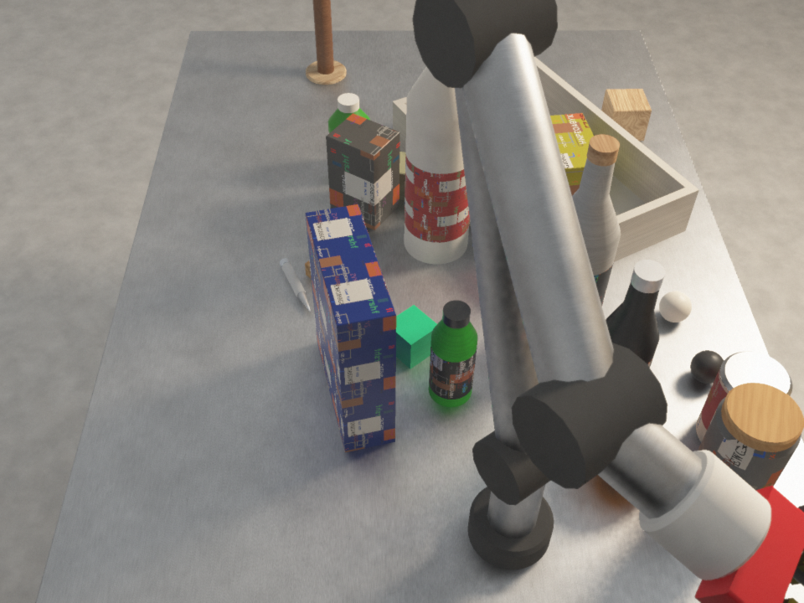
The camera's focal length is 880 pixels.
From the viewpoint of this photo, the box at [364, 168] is 116.6 cm away.
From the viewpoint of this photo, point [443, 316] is 94.5 cm away.
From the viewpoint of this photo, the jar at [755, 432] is 82.8 cm away.
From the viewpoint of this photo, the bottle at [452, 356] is 96.2 cm away.
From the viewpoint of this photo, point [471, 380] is 101.2 cm away.
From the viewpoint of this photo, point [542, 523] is 89.0 cm away.
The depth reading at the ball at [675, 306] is 109.7 cm.
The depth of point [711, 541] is 52.4 cm.
